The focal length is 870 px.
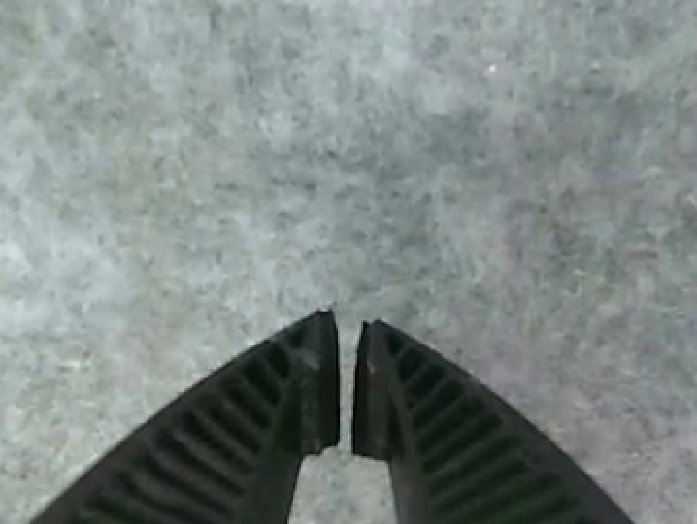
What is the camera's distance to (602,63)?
0.415 feet

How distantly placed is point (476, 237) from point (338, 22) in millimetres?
39

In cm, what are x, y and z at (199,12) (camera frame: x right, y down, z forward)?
(-2.2, -3.6, 12.6)

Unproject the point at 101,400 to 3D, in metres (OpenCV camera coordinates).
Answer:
(-0.039, 0.022, 0.143)

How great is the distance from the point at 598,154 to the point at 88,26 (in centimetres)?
7.7

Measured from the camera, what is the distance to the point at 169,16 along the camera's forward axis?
0.127 metres

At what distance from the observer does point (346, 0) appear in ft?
0.414

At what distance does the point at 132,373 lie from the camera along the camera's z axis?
0.463 feet

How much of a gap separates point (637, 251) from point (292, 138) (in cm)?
5.6

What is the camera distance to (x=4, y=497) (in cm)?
14.8

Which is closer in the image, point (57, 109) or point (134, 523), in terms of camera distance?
point (134, 523)

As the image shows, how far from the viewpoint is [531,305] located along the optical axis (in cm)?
13.7

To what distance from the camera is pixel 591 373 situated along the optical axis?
14.0 centimetres

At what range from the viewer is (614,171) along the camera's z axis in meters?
0.131

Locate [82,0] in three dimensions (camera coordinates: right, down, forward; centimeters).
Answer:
(-3.8, -3.7, 12.6)

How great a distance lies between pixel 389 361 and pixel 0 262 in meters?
0.061

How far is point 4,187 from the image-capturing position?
0.434ft

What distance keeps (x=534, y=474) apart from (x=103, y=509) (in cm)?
4.6

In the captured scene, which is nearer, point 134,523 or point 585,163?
point 134,523

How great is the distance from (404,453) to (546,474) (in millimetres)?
17
